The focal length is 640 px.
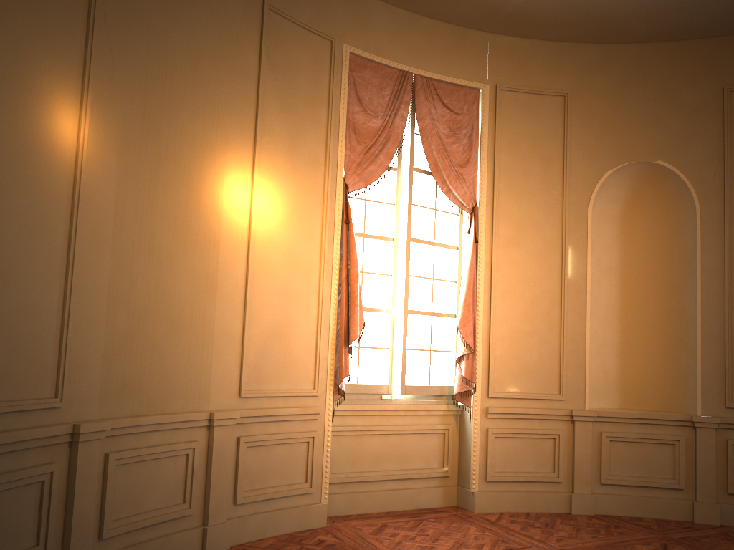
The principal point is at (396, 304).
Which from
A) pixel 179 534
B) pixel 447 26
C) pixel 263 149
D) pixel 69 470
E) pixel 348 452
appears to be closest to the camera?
pixel 69 470

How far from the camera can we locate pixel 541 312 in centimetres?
566

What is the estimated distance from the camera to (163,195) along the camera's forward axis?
3.77 metres

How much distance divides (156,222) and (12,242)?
3.32ft

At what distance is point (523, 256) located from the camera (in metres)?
5.68

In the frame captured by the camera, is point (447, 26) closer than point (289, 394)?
No

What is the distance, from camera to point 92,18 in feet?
10.6

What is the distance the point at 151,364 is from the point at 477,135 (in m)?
3.47

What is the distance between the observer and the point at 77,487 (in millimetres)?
3134

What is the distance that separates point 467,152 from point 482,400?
7.17 feet

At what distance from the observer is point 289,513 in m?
4.54

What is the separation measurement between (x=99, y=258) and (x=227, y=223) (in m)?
1.04

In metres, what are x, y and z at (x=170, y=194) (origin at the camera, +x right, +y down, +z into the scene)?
(-1.36, -0.66, 3.83)

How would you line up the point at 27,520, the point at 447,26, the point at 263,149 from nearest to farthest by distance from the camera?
the point at 27,520 → the point at 263,149 → the point at 447,26

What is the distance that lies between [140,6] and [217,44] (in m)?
0.65

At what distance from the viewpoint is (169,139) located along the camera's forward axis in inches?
150

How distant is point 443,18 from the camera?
5.57 m

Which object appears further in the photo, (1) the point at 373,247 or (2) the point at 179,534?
(1) the point at 373,247

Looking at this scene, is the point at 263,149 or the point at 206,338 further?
the point at 263,149

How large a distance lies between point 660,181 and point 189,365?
4.50 metres

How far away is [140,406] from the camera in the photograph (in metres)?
3.61

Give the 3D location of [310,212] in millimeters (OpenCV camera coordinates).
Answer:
(-653, -696, 4804)

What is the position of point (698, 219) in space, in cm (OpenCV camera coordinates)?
(266, -75, 560)
